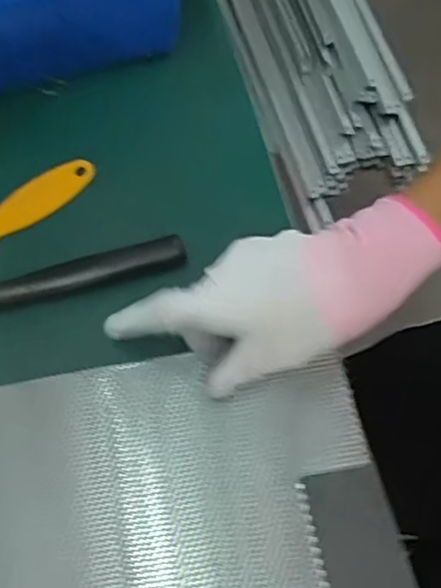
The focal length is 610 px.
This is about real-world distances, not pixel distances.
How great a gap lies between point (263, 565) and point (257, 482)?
0.05 meters

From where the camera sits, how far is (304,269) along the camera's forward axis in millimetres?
332

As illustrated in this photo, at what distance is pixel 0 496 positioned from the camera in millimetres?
338

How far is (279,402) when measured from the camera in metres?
0.37

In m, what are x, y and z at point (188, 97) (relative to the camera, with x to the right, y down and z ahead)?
(-0.027, -0.151, 0.488)

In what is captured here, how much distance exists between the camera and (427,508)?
473 mm

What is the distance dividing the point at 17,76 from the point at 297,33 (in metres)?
0.34

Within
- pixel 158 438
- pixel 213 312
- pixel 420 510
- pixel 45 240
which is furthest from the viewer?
pixel 420 510

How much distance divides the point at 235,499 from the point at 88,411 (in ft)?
0.34

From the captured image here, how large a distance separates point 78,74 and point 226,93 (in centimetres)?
11.6

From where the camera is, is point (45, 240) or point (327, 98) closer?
point (45, 240)

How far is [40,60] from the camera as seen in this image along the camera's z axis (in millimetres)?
439

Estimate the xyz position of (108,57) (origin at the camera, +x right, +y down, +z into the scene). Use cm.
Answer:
(-8.5, -17.3, 46.1)

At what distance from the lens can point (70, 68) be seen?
0.45 m

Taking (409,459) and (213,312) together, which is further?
(409,459)

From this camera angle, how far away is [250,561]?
33.6cm

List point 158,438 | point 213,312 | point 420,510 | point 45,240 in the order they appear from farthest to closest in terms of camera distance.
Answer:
point 420,510
point 45,240
point 158,438
point 213,312

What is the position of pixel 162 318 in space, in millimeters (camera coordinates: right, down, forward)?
(-33, 15, 338)

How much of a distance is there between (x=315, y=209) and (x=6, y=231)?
0.32 metres

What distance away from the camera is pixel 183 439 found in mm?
362

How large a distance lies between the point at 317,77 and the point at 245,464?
44.4 cm

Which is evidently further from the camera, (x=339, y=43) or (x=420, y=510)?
(x=339, y=43)

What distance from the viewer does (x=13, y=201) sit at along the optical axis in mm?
423
